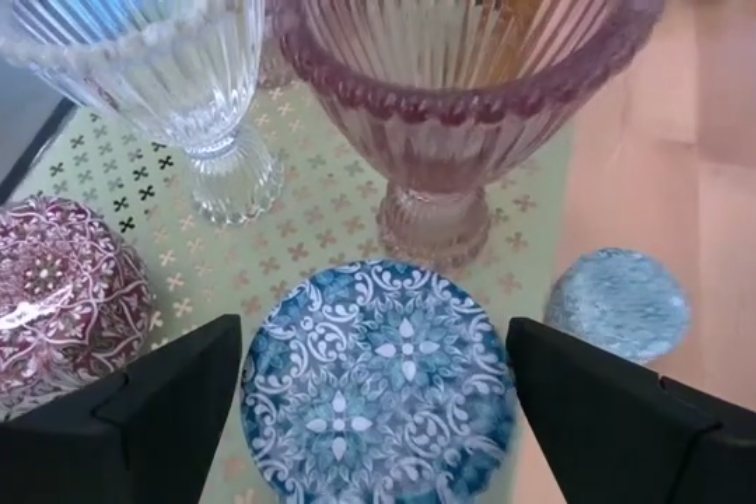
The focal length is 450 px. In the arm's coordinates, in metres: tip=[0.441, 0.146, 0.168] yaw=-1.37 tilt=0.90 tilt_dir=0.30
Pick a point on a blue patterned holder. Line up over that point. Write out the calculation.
Blue patterned holder: at (380, 392)
Where the gripper would land: (372, 335)
Error right in the image ≈ 0.001 m
Error up in the image ≈ -0.015 m
Image right, in the arm's axes = (cos(yaw), sin(yaw)) = (cos(-1.37), sin(-1.37)) = (0.199, -0.980)
Image up, in the arm's axes = (-sin(yaw), cos(yaw)) = (0.980, 0.199)
Move = error right · image right + error up · image up = 0.001 · (0.199, -0.980) + (-0.015) · (0.980, 0.199) = (-0.015, -0.004) m
Goal = tip + move = (0.441, 0.146) + (-0.015, -0.004) = (0.426, 0.142) m
Distance to move = √((-0.015)² + (-0.004)²) = 0.016 m
Already lined up (within 0.02 m)? 0.016 < 0.02, so yes
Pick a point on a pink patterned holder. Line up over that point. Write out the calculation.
Pink patterned holder: at (25, 322)
Where the gripper would land: (372, 335)
Error right in the image ≈ -0.091 m
Error up in the image ≈ 0.006 m
Image right, in the arm's axes = (cos(yaw), sin(yaw)) = (cos(-1.37), sin(-1.37)) = (0.199, -0.980)
Image up, in the arm's axes = (-sin(yaw), cos(yaw)) = (0.980, 0.199)
Move = error right · image right + error up · image up = -0.091 · (0.199, -0.980) + 0.006 · (0.980, 0.199) = (-0.012, 0.090) m
Goal = tip + move = (0.441, 0.146) + (-0.012, 0.090) = (0.429, 0.236) m
Distance to move = √((-0.012)² + 0.090²) = 0.091 m
Already lined up (within 0.02 m)? 0.091 ≥ 0.02, so no
